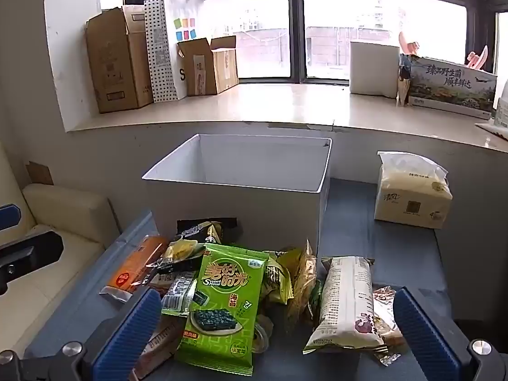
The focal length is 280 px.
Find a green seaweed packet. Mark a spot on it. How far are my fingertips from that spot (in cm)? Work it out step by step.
Where the fingertips would meet: pixel (276, 285), depth ~ 12.9 cm
Green seaweed packet: pixel (225, 303), depth ~ 28.5 cm
Forward = object depth - fingertip depth = 28.5 - 12.9 = 15.6 cm
Right of the fingertips ~ -5.4 cm
Down from the fingertips ~ 6.5 cm
Straight-line distance = sqrt(forward**2 + right**2 + down**2) = sqrt(15.6**2 + (-5.4)**2 + 6.5**2) = 17.7 cm
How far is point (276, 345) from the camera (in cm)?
30.6
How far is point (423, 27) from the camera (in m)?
0.802
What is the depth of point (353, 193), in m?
0.576
